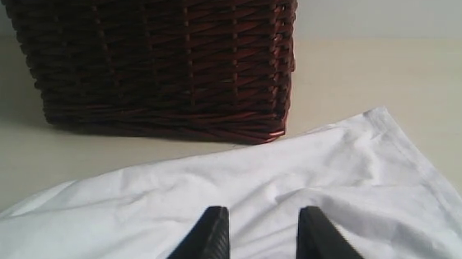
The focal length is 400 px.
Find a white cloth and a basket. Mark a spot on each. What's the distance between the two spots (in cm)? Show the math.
White cloth: pixel (80, 242), depth ≈ 32.3 cm
Basket: pixel (151, 38), depth ≈ 38.6 cm
Difference in the image plane ≈ 17.9 cm
Depth difference = 38.6 - 32.3 = 6.3 cm
Total distance = sqrt(difference in the image plane^2 + depth difference^2) = sqrt(17.9^2 + 6.3^2) = 19.0 cm
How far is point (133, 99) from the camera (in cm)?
43.5
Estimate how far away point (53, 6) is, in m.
0.378
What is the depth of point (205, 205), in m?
0.359
